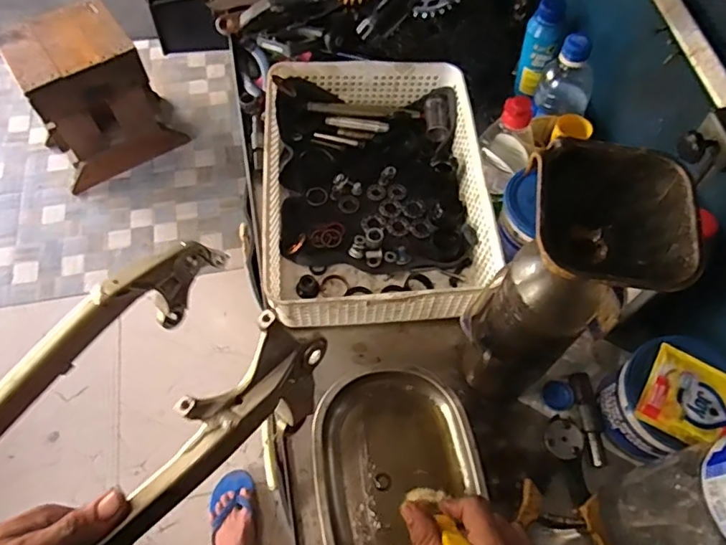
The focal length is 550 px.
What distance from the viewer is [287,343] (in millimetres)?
390

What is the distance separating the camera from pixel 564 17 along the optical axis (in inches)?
26.58

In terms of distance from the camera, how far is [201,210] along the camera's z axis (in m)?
1.684

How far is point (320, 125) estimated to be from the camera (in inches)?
28.70

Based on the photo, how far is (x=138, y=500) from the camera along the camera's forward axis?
344 mm

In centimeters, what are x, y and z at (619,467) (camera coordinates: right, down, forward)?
(25.5, 19.4, 55.1)

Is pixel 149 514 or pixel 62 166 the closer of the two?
pixel 149 514

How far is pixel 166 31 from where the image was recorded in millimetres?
1097

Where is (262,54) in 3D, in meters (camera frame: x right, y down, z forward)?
(-0.144, -0.315, 0.799)

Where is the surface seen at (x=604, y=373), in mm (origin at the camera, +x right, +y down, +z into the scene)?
(260, 109, 598)

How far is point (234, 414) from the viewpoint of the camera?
0.363 metres

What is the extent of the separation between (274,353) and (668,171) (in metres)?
0.279

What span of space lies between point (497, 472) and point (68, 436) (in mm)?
1213

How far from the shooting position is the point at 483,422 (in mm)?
566

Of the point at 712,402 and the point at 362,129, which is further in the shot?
the point at 362,129

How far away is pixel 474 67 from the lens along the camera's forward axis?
0.744 metres

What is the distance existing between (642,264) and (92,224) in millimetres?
1667

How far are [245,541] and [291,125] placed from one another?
3.053 feet

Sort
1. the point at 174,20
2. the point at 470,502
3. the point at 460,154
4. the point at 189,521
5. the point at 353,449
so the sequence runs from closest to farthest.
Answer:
the point at 470,502
the point at 353,449
the point at 460,154
the point at 174,20
the point at 189,521

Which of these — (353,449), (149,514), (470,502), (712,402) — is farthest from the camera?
(353,449)

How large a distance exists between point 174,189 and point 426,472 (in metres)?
1.445

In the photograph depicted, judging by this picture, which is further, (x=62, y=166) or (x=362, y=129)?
(x=62, y=166)

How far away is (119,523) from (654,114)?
0.593m
